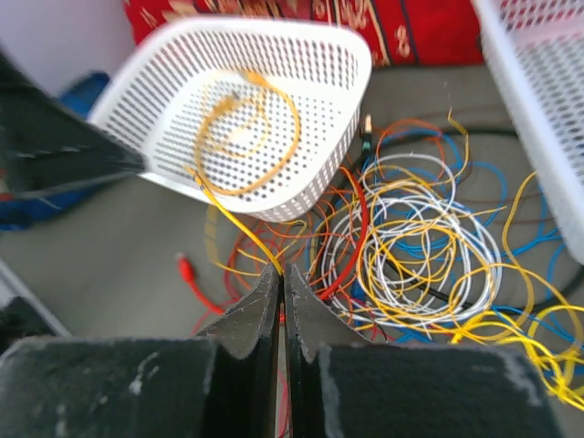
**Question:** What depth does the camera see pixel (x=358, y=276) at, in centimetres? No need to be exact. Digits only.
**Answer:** 35

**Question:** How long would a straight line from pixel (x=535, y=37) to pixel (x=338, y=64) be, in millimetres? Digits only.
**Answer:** 225

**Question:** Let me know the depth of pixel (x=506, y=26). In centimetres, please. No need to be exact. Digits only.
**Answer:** 40

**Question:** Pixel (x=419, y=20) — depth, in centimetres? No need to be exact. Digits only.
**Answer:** 40

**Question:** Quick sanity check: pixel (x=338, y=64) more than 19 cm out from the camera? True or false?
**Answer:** true

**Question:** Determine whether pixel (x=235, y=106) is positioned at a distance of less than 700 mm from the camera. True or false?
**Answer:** true

